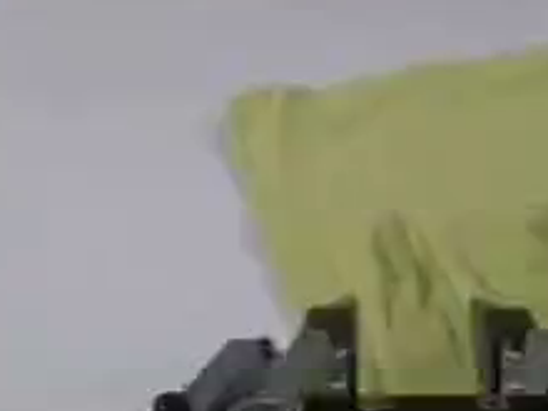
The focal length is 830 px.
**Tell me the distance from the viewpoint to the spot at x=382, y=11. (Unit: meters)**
Roughly 0.541 m

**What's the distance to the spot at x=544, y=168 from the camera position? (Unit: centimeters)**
Roughly 37.1 cm

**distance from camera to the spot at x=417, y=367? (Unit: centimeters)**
Roughly 28.5 cm

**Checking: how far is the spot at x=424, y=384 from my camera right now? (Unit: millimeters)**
Roughly 279 mm

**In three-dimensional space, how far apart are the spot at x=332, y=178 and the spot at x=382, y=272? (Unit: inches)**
Roughly 2.9 in

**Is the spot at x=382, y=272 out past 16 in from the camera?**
Nope

